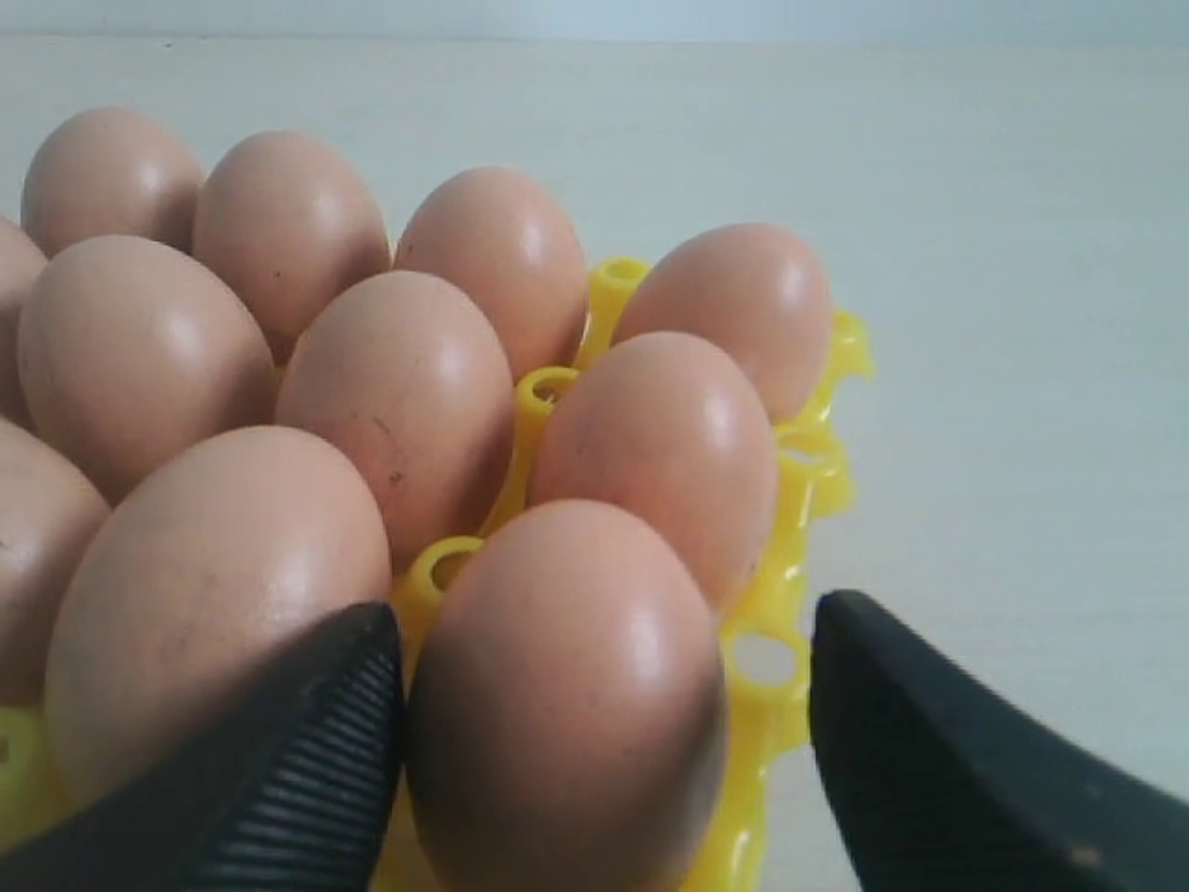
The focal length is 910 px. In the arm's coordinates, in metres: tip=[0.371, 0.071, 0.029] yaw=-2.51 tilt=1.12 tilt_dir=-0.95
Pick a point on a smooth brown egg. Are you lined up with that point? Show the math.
Smooth brown egg: pixel (145, 361)
Going straight down, the gripper lands at: (604, 667)
Offset right in the picture ≈ -0.079 m
Offset up in the picture ≈ 0.056 m
Picture right, in the arm's axes = (cos(yaw), sin(yaw)) = (cos(-2.51), sin(-2.51)) = (-0.807, -0.590)
Picture up, in the arm's axes = (-sin(yaw), cos(yaw)) = (0.590, -0.807)
Move = offset right * picture right + offset up * picture up = -0.079 * (-0.807, -0.590) + 0.056 * (0.590, -0.807) = (0.097, 0.001) m
New position = tip + move = (0.371, 0.071) + (0.097, 0.001) = (0.468, 0.072) m
Distance to move = sqrt(0.097^2 + 0.001^2) = 0.097 m
Lined up (within 0.02 m)? 0.097 >= 0.02, so no
